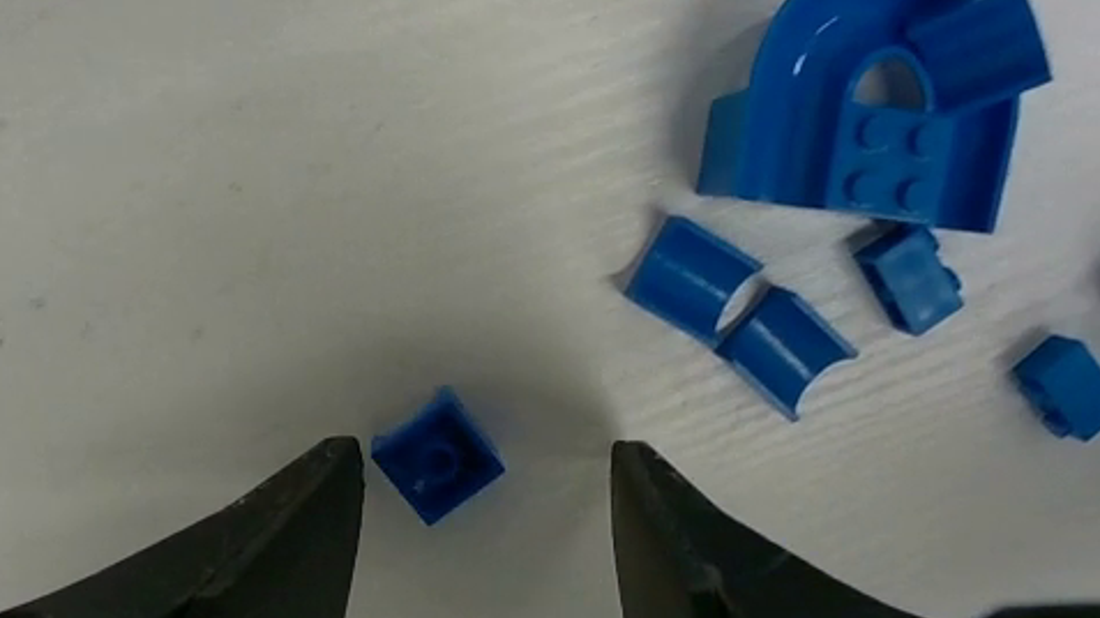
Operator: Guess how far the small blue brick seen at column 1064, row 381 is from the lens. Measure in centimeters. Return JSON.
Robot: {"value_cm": 15.4}
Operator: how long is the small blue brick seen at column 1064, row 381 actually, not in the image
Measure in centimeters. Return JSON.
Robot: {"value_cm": 1.8}
